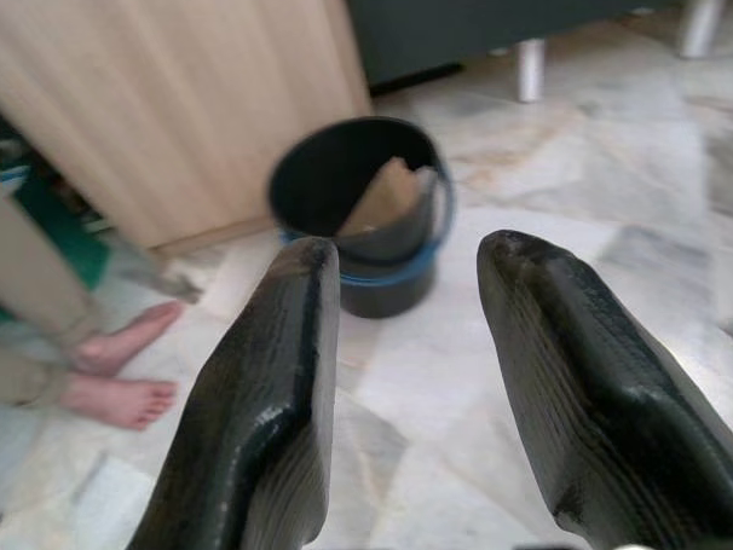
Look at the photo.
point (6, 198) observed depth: 795 mm
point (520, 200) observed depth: 1023 mm
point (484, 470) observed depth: 752 mm
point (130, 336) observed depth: 980 mm
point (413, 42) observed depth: 953 mm
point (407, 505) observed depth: 747 mm
